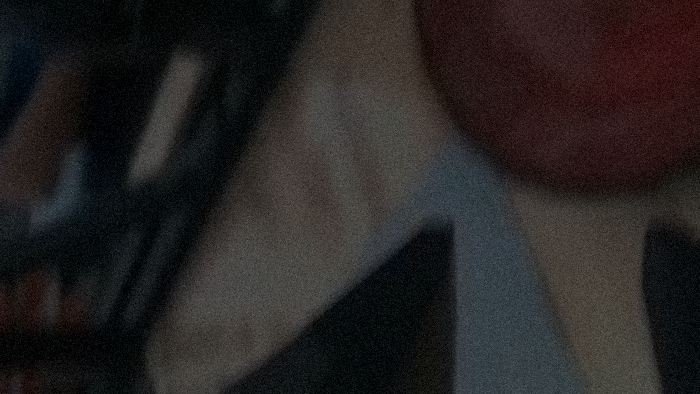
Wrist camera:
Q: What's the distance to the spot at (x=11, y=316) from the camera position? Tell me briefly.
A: About 66.3cm from the camera.
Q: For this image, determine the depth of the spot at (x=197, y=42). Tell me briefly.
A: I'd say 45.4cm.
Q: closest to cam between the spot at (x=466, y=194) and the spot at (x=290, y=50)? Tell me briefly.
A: It's the spot at (x=466, y=194).
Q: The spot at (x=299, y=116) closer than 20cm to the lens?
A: No
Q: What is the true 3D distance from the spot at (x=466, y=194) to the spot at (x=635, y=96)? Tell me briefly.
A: ~10.7cm
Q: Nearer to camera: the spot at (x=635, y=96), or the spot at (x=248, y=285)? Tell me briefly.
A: Closer: the spot at (x=635, y=96)
